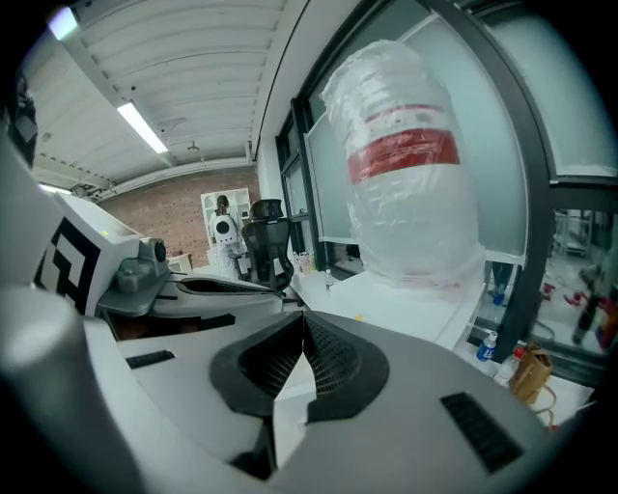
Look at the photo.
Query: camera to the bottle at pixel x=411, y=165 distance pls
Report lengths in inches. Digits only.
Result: 6.5
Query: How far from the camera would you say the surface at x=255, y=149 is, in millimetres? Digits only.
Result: 2568
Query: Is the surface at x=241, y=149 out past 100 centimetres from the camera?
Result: yes
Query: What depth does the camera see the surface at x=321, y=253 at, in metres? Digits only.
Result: 1.689
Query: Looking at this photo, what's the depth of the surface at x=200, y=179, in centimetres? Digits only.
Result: 261.0
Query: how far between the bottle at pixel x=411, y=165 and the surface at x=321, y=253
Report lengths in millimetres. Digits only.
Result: 1539
